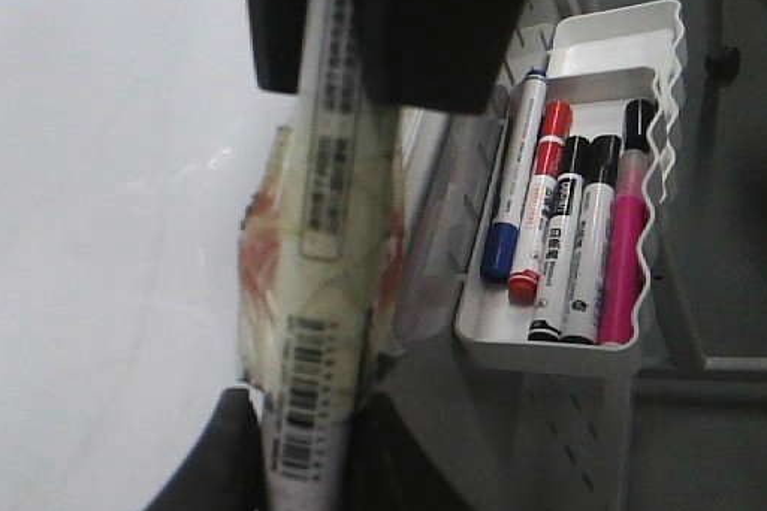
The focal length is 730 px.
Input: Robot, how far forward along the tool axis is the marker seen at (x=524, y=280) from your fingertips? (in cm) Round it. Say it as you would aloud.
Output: twenty-six centimetres
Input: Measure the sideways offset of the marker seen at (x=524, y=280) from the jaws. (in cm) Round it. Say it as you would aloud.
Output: right: twelve centimetres
